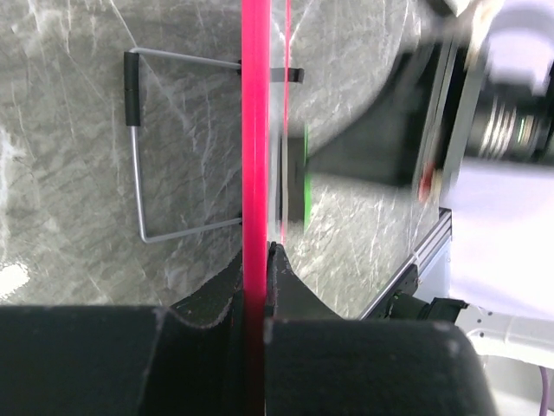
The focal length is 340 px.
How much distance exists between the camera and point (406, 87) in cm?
21.0

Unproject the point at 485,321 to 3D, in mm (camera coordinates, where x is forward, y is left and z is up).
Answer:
(492, -307, -164)

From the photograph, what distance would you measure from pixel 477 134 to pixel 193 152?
223 millimetres

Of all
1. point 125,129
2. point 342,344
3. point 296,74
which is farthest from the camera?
point 296,74

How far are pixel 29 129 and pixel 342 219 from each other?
38.0 centimetres

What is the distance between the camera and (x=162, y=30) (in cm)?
26.5

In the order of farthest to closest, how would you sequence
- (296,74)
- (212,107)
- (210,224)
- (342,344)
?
1. (296,74)
2. (210,224)
3. (212,107)
4. (342,344)

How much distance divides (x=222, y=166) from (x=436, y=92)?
19.8 centimetres

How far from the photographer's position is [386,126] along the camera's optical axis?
0.223 m

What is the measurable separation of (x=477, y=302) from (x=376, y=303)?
441 mm

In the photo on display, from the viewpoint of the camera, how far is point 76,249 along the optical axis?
25.5 cm

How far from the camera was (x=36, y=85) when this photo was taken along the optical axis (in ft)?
0.717

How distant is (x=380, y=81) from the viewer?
1.597ft

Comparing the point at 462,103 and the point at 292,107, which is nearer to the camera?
the point at 462,103

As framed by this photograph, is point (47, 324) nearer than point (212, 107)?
Yes

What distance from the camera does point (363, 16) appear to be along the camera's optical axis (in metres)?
0.433

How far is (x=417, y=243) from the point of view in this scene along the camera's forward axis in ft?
2.264

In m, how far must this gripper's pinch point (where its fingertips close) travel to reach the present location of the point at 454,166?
0.141

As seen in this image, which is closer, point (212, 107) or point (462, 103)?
point (462, 103)

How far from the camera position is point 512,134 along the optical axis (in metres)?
0.213

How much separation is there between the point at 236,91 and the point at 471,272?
791mm

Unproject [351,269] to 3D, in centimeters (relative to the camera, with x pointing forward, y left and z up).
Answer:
(53.7, -12.1, -9.5)

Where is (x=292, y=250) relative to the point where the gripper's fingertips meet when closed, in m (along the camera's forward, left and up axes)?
(0.278, -0.027, -0.032)

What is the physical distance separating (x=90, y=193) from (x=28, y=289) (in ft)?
0.261

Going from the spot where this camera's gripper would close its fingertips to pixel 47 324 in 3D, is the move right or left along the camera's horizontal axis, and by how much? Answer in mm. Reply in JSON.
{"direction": "left", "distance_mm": 18}

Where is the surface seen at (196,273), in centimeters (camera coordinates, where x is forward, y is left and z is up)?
(33.4, 7.9, -6.2)

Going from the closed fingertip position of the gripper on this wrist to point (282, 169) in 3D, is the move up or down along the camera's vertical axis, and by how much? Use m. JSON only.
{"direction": "up", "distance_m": 0.047}
